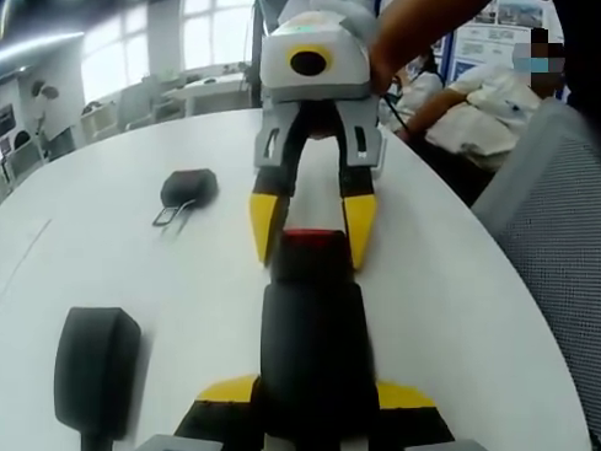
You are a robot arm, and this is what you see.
Ranking the point at x=390, y=400 and the point at x=336, y=175 by depth, the farther comes out as the point at x=336, y=175.
Seen from the camera, the point at x=483, y=406 lies at a depth of 0.09 m.
The point at x=173, y=143 appears at a camera distance of 0.44 m.
The estimated depth of the point at x=140, y=216 from the camera is 0.24 m.
Relative to the camera, the point at x=334, y=149 sits at a depth of 0.37 m.
Judging by eye, the point at x=215, y=53 is 3.14 m from the camera.
